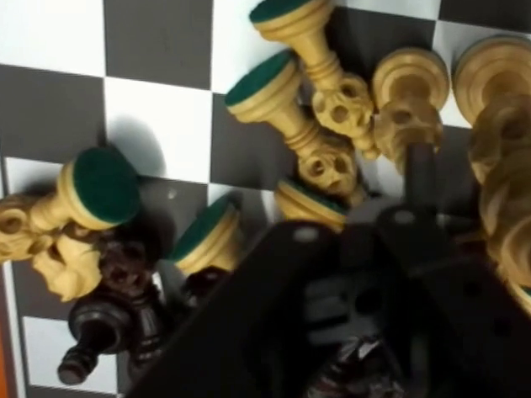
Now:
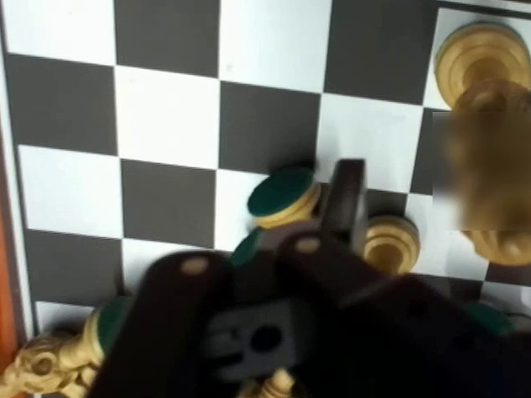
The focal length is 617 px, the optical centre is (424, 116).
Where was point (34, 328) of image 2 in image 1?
[4, 188]
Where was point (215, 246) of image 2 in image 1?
[212, 85]
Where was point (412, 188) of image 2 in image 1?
[442, 14]
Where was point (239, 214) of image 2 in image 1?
[239, 45]
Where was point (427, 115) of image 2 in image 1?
out of view
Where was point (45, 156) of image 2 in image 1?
out of view
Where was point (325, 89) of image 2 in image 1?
out of view
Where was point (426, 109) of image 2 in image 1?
out of view
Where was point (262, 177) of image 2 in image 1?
out of view
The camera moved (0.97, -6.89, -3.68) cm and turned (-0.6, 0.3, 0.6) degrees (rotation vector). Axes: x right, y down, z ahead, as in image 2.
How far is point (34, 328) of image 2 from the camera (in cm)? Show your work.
In image 1: (4, 188)
Lens distortion: small
Without the rotation = (4, 188) rotated by (0.6, -0.3, -0.6) degrees = (1, 186)
Disparity in y = 186 - 328 = -142 px
Pixels from centre = 186 - 116 = 70 px
Depth = (focal length * move down - pixels from centre * move ahead) / disparity = (617 * (-6.89) - 70 * (-3.68)) / (-142) = (-4251.13 - (-257.6)) / (-142) = -3993.53 / (-142) = 28.1 cm
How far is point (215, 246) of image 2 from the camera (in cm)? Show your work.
In image 1: (212, 85)
Lens distortion: small
Without the rotation = (212, 85) rotated by (0.6, -0.3, -0.6) degrees = (208, 81)
Disparity in y = 81 - 246 = -165 px
Pixels from centre = 81 - 116 = -35 px
Depth = (focal length * move down - pixels from centre * move ahead) / disparity = (617 * (-6.89) - (-35) * (-3.68)) / (-165) = (-4251.13 - 128.8) / (-165) = -4379.93 / (-165) = 26.5 cm
